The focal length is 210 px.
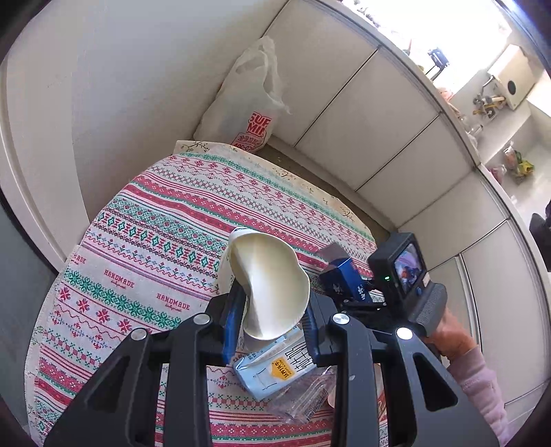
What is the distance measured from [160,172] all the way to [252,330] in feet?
1.085

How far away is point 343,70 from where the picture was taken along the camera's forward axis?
25.40 inches

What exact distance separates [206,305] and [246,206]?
18.5 centimetres

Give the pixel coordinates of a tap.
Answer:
[489, 101]

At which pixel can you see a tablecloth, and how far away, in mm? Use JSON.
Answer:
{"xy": [179, 220], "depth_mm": 283}

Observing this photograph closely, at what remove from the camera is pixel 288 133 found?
922 millimetres

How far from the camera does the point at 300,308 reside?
0.100 meters

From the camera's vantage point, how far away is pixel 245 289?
10.0cm

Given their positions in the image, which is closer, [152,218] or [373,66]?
[152,218]

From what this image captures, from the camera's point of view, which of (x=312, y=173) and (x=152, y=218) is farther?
(x=312, y=173)

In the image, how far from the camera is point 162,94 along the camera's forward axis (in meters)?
0.362

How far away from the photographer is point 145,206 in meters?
0.266

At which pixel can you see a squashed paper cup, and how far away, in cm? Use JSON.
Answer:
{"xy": [269, 285], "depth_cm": 10.3}

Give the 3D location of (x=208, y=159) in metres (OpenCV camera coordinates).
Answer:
(-0.124, -0.135, 0.393)

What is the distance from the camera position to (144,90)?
0.294 meters

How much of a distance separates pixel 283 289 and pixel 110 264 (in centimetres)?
21.9

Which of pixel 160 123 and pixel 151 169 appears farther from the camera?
pixel 160 123

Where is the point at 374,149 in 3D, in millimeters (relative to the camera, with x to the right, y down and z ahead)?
(484, -367, 872)

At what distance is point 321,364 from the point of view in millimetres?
66

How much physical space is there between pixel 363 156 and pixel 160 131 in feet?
2.822
